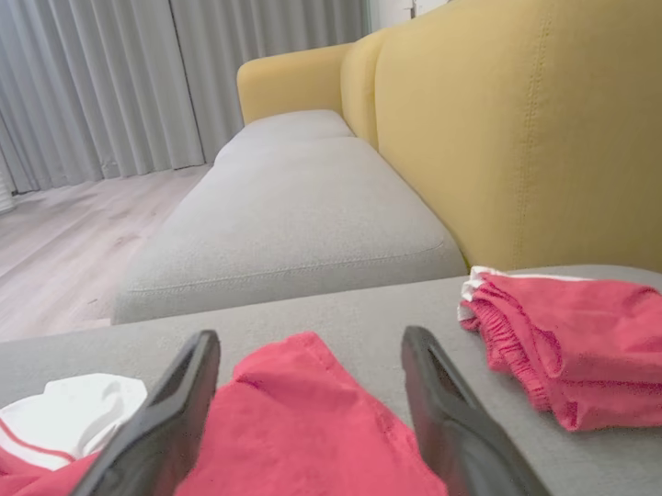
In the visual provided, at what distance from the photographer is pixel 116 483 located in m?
0.063

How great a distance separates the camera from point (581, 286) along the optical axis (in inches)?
14.45

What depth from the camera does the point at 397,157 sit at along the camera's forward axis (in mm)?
1248

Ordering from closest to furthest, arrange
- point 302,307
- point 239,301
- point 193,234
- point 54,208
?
point 302,307
point 239,301
point 193,234
point 54,208

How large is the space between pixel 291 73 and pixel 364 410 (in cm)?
281.1

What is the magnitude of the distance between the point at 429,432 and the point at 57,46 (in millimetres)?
4326

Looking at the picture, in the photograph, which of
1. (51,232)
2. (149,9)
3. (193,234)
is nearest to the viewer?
(193,234)

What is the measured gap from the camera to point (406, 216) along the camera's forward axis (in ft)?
2.547

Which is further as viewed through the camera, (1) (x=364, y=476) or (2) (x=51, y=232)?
(2) (x=51, y=232)

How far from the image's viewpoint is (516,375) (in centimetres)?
28.6

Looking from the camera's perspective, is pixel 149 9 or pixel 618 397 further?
pixel 149 9

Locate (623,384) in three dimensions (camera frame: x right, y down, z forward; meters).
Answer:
(0.166, 0.077, 0.255)

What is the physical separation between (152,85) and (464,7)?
3429mm

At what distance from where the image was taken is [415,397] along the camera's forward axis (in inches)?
3.60

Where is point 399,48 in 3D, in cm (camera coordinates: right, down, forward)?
(16.7, -49.4, 120.3)

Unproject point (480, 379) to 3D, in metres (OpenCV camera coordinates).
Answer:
(0.105, 0.093, 0.315)

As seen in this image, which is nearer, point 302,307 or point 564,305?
point 564,305

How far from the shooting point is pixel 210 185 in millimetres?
1169

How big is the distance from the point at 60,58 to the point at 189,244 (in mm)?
3660

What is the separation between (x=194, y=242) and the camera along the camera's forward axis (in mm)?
756

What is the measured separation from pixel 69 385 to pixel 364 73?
1617 mm

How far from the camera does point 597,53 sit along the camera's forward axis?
1.735ft

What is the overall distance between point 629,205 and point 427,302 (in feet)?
1.054
